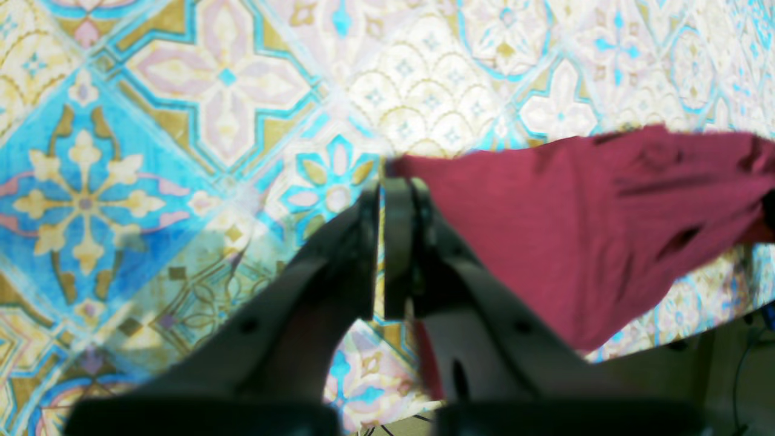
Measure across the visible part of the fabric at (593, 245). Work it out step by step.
Real size ≈ 17.4 cm
Edge pixels: (580, 137), (605, 342)
Size in the image = √((605 − 580)² + (342 − 137)²) = 207 px
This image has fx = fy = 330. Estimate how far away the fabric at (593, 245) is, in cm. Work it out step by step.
Distance = focal length × real size ÷ size in the image = 330 × 17.4 ÷ 207 = 27.7 cm
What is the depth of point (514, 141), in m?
0.25
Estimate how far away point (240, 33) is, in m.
0.17
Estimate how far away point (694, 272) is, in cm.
35.8
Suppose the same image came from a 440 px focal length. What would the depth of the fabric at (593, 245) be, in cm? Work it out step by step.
Distance = focal length × real size ÷ size in the image = 440 × 17.4 ÷ 207 = 37.0 cm
